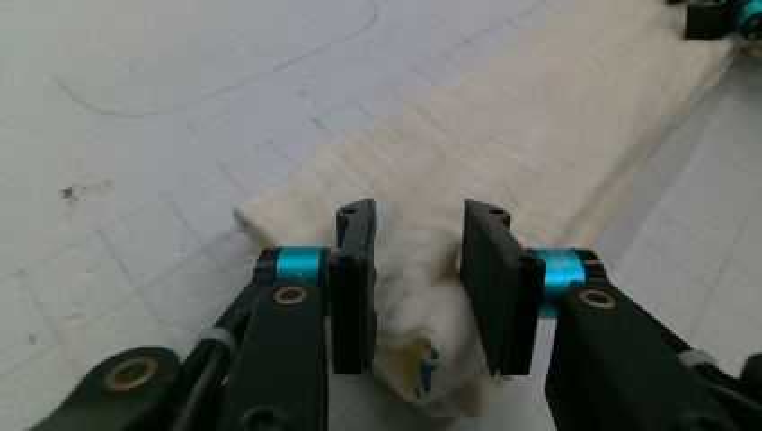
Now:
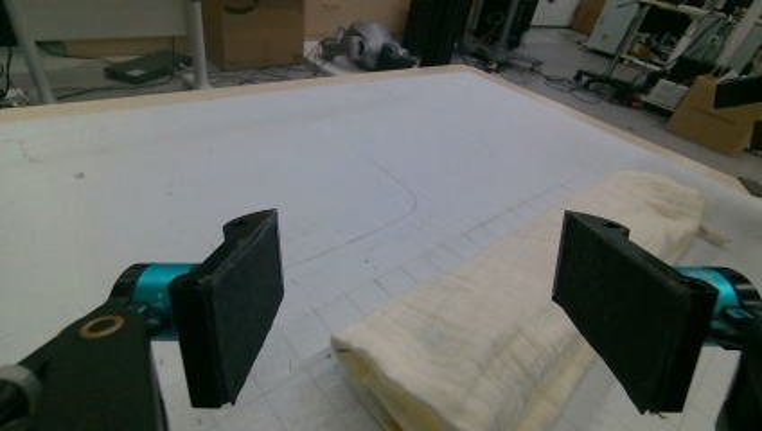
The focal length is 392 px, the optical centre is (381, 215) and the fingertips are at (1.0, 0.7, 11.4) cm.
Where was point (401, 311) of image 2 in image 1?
[336, 167]
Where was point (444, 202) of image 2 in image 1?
[417, 11]
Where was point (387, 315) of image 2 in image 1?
[316, 172]
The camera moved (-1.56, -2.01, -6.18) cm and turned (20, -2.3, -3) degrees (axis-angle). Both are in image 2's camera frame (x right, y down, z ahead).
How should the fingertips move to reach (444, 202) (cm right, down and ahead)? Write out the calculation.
Match in image 1: (417, 11)
Lens distortion: small
Corrected for the turn = (417, 11) rotated by (-20, 2.3, 3) degrees = (435, 165)
Shift in y = 165 - 202 = -37 px
Pixels from centre = 165 - 215 = -50 px
Depth = (focal length * move down - pixels from centre * move ahead) / shift = (392 * (-2.01) - (-50) * (-6.18)) / (-37) = (-787.92 - 309) / (-37) = -1096.92 / (-37) = 29.6 cm
Right of the camera = (x - centre x) * depth / focal length = (444 - 381) * 29.6 / 392 = 4.8 cm
Down from the camera = (y - centre y) * depth / focal length = (202 - 215) * 29.6 / 392 = -1.0 cm
From the fingertips = (right, down, depth) - fingertips = (4.8, -1.0, 29.6) - (1.0, 0.7, 11.4) = (3.8, -1.7, 18.2) cm
Is that point where the fingertips would close? no
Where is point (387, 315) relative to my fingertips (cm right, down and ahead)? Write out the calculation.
Match in image 1: (316, 172)
Lens distortion: small
Corrected for the turn = (316, 172) rotated by (-20, 2.3, 3) degrees = (330, 308)
Shift in x = 330 - 387 = -57 px
Pixels from centre = 330 - 381 = -51 px
Depth = (focal length * move right - pixels from centre * move ahead) / shift = (392 * (-1.56) - (-51) * (-6.18)) / (-57) = (-611.52 - 315.18) / (-57) = -926.7 / (-57) = 16.3 cm
Right of the camera = (x - centre x) * depth / focal length = (387 - 381) * 16.3 / 392 = 0.2 cm
Down from the camera = (y - centre y) * depth / focal length = (315 - 215) * 16.3 / 392 = 4.2 cm
From the fingertips = (right, down, depth) - fingertips = (0.2, 4.2, 16.3) - (1.0, 0.7, 11.4) = (-0.8, 3.5, 4.9) cm
Is that point where the fingertips would close? no
